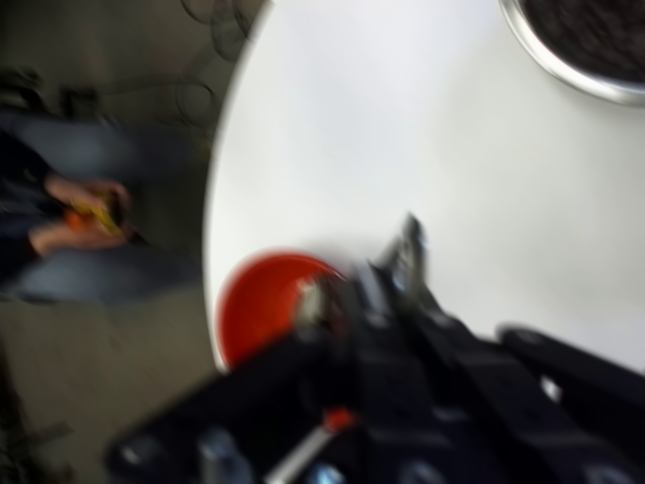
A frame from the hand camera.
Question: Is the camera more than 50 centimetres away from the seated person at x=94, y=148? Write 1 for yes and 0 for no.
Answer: 1

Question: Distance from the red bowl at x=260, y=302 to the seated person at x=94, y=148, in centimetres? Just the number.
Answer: 63

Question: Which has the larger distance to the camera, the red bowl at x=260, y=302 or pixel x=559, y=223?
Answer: red bowl at x=260, y=302

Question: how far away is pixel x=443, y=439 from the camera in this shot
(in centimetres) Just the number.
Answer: 8

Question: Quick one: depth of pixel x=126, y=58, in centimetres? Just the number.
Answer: 146

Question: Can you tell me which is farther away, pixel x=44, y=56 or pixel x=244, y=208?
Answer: pixel x=44, y=56

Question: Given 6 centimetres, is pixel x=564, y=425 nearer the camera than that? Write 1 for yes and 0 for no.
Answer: 0

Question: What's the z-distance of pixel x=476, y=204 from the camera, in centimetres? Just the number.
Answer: 42

